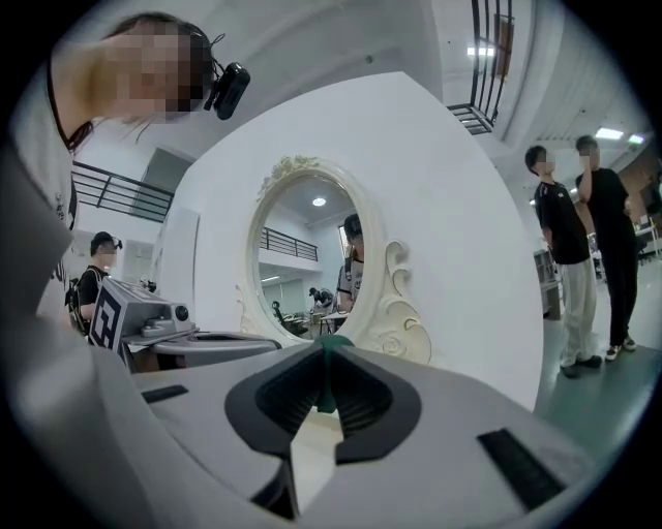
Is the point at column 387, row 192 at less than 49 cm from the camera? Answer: yes
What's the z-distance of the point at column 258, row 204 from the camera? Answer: 53.8 cm
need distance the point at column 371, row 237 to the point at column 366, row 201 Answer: 8.9 cm
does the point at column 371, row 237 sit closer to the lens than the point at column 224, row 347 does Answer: no
